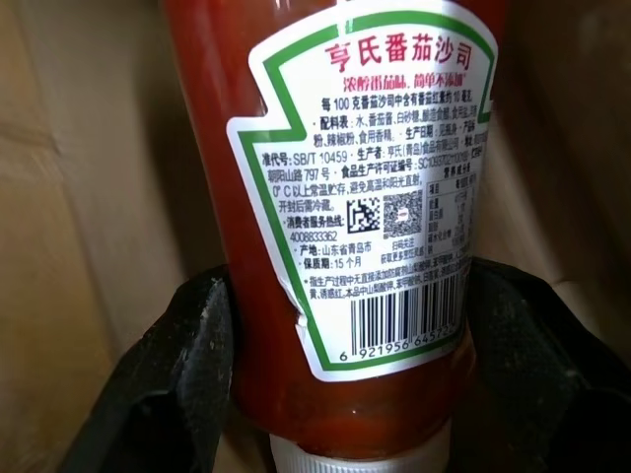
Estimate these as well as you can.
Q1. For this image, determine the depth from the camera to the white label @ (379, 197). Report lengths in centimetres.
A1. 6.4

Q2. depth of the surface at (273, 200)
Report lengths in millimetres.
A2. 65

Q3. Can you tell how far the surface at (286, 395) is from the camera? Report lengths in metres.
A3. 0.078

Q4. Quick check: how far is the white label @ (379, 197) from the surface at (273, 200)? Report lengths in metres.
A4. 0.018

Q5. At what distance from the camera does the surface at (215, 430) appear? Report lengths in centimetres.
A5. 6.9

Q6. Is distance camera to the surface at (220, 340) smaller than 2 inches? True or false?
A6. false

